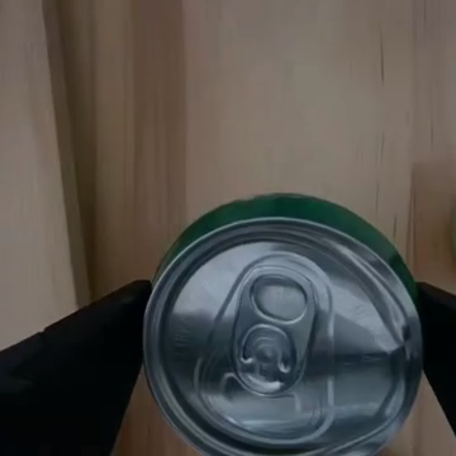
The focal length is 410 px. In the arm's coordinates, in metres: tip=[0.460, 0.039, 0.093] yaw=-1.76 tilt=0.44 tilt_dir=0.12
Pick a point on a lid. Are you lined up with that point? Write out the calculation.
Lid: at (284, 327)
Spot straight below the gripper: (283, 303)
Gap right in the picture ~ 0.001 m
Gap up in the picture ~ -0.002 m
Picture right, in the arm's axes = (cos(yaw), sin(yaw)) = (cos(-1.76), sin(-1.76)) = (-0.188, -0.982)
Picture up, in the arm's axes = (-sin(yaw), cos(yaw)) = (0.982, -0.188)
Move = gap right * picture right + gap up * picture up = 0.001 * (-0.188, -0.982) + (-0.002) * (0.982, -0.188) = (-0.002, -0.001) m
New position = tip + move = (0.460, 0.039) + (-0.002, -0.001) = (0.458, 0.038) m
Distance to move = sqrt((-0.002)**2 + (-0.001)**2) = 0.002 m
Lined up (within 0.02 m)? 0.002 < 0.02, so yes
